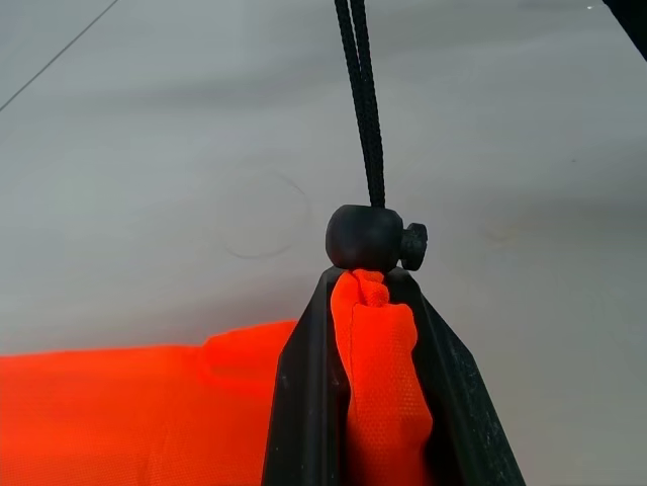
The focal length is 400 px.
**Question:** Where along the depth axis is the spot at x=258, y=188, counting from the camera (inches)? Number only.
**Answer:** 7.4

**Question:** Where along the depth axis is the spot at x=147, y=429, counting from the camera (inches)? Number only.
**Answer:** 4.8

**Question:** Where along the depth axis is the spot at x=51, y=50, counting from the camera (inches)? Number only.
**Answer:** 12.0

**Question:** Where along the depth axis is the spot at x=140, y=347, counting from the camera (inches)? Number only.
**Answer:** 5.5

